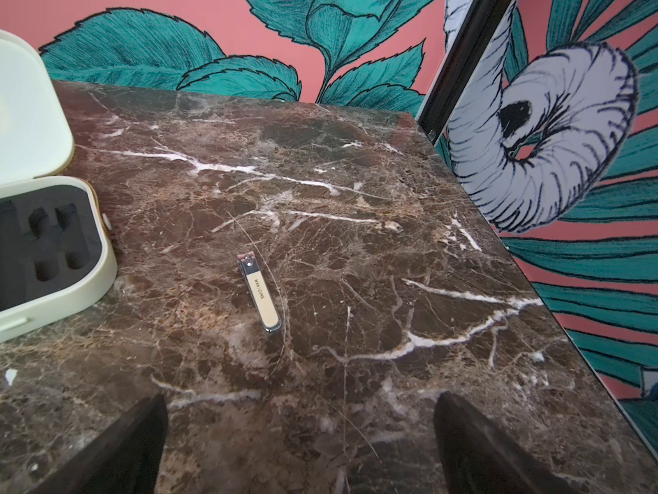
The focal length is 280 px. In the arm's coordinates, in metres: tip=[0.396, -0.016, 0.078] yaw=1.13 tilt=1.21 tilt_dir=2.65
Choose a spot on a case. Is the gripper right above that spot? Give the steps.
Case: pixel (10, 261)
Where the gripper would land: (280, 448)
Gap right in the picture ≈ -0.162 m
Gap up in the picture ≈ 0.077 m
Picture right, in the arm's axes = (cos(yaw), sin(yaw)) = (cos(1.13), sin(1.13)) = (0.427, 0.904)
Picture up, in the arm's axes = (-sin(yaw), cos(yaw)) = (-0.904, 0.427)
Move = gap right · picture right + gap up · picture up = -0.162 · (0.427, 0.904) + 0.077 · (-0.904, 0.427) = (-0.139, -0.114) m
Target = tip + move = (0.396, -0.016) + (-0.139, -0.114) = (0.257, -0.130) m
Length of the move = √((-0.139)² + (-0.114)²) = 0.180 m
Lined up (within 0.02 m)? 0.180 ≥ 0.02, so no
